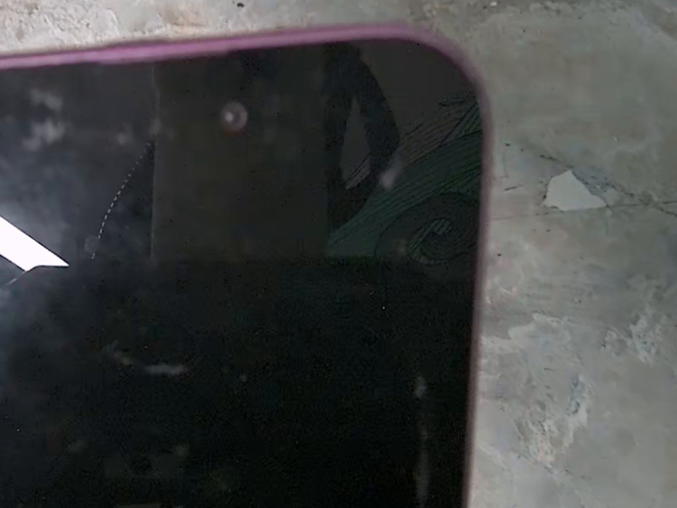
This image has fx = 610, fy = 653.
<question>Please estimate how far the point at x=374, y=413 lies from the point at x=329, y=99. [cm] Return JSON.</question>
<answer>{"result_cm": 3.8}</answer>
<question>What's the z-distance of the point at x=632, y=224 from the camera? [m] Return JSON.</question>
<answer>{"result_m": 0.259}</answer>
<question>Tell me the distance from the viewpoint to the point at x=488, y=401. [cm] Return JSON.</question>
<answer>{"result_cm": 25.1}</answer>
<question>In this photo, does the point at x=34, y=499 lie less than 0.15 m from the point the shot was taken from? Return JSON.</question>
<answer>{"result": true}</answer>
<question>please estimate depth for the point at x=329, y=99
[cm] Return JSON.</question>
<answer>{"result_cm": 6.8}</answer>
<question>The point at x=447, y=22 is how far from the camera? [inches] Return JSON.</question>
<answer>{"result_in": 10.6}</answer>
